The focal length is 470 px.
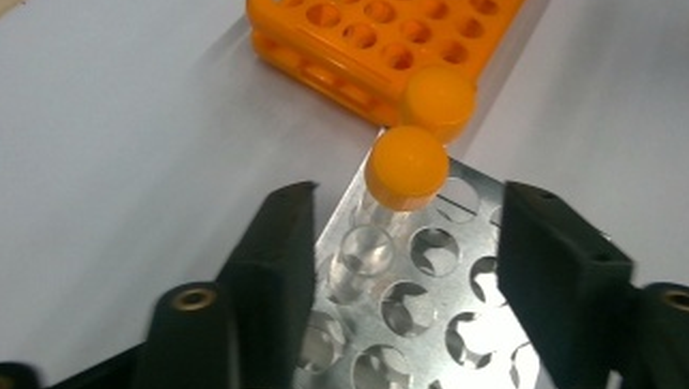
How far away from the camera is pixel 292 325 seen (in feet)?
0.261

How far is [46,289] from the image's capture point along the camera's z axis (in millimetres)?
216

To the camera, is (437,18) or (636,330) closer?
(636,330)

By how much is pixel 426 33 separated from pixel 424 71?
0.131 metres

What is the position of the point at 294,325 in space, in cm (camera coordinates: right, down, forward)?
(-0.9, 2.3, 8.1)

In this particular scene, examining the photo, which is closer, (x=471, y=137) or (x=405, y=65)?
(x=405, y=65)

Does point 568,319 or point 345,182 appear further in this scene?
point 345,182

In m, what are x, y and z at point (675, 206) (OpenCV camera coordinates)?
(0.206, 0.007, 0.278)

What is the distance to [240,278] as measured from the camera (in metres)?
0.073

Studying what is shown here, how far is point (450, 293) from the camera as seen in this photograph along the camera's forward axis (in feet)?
0.526

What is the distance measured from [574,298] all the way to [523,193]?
2.7cm

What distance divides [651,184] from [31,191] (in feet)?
1.152

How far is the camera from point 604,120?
0.299m

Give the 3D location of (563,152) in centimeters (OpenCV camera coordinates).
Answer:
(13.8, -2.6, 28.4)

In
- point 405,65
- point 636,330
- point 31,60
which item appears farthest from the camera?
point 31,60

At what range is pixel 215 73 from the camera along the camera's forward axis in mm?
277

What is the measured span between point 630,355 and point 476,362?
90 mm

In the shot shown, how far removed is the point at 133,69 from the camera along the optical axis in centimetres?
27.1

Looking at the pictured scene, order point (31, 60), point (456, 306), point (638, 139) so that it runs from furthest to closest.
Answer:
1. point (638, 139)
2. point (31, 60)
3. point (456, 306)

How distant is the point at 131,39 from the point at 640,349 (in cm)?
29.8

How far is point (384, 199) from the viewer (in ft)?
0.397

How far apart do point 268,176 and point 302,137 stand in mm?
31

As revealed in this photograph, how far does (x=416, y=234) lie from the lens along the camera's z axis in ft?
0.552
